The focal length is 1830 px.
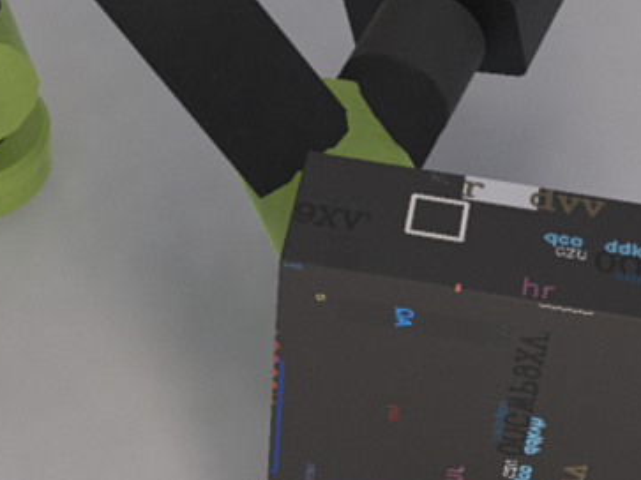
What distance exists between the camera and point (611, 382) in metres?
0.695

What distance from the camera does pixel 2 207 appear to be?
1043mm

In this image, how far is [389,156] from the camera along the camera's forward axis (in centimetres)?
87.7

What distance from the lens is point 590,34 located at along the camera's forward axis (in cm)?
118.8

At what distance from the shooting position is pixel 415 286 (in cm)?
67.5

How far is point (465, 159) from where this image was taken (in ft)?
3.622

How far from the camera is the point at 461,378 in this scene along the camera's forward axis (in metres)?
0.709

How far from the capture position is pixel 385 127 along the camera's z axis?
897 millimetres
